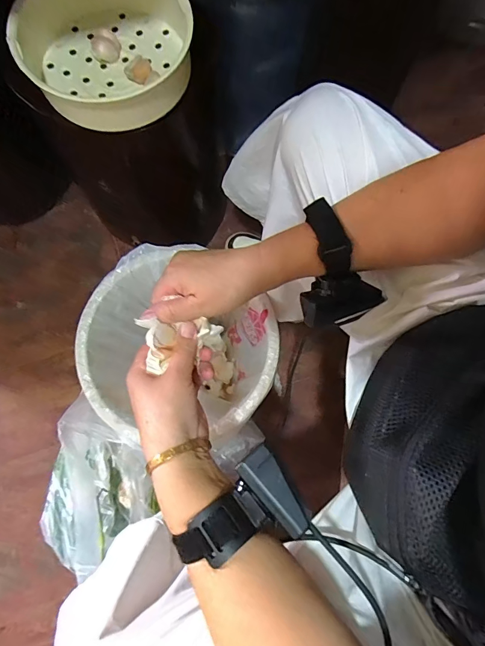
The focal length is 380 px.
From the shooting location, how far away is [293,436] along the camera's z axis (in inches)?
28.59

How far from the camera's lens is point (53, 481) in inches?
26.96

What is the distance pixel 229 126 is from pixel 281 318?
39.8 centimetres

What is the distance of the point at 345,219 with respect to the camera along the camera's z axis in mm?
318

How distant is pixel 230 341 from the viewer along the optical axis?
662mm

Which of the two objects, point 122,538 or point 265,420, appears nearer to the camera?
point 122,538

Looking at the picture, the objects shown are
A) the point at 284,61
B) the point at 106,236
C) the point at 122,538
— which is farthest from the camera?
the point at 106,236

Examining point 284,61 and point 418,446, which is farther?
point 284,61

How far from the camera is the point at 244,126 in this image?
0.755m

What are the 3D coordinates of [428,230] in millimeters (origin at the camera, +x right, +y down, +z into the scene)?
(152, -75, 309)

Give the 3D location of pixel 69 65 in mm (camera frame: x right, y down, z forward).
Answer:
(-218, -324, 478)

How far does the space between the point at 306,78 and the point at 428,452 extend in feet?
2.032

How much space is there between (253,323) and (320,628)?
0.377m

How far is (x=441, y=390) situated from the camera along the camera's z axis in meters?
0.287

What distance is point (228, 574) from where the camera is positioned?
0.254 meters

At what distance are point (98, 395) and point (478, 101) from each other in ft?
3.391

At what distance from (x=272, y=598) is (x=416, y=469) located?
12.7 cm

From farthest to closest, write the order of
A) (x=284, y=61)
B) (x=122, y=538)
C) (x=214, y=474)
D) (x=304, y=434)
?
(x=304, y=434) > (x=284, y=61) > (x=122, y=538) > (x=214, y=474)

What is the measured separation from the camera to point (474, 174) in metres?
0.283

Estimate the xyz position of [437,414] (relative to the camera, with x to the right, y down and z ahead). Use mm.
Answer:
(139, 65, 271)

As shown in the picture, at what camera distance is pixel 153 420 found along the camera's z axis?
29.7 cm

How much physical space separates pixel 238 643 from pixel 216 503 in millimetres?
80

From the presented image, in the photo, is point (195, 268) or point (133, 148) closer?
point (195, 268)
